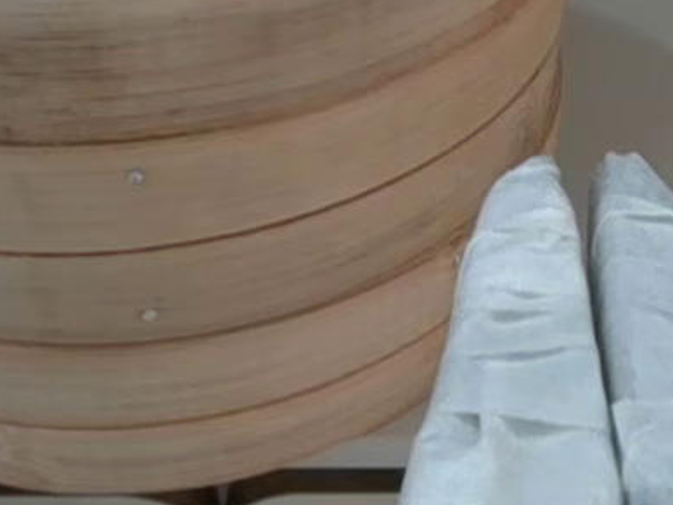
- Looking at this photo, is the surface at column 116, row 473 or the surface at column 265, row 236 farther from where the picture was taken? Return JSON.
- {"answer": "surface at column 116, row 473"}
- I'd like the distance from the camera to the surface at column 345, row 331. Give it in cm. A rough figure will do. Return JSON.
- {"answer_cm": 33}
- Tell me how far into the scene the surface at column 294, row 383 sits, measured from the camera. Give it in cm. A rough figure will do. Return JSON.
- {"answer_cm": 33}
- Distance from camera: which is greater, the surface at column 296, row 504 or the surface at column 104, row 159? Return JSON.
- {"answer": "surface at column 296, row 504"}
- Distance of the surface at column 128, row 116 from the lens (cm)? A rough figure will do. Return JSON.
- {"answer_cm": 25}
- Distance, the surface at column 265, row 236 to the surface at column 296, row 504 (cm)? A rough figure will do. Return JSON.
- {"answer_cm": 13}
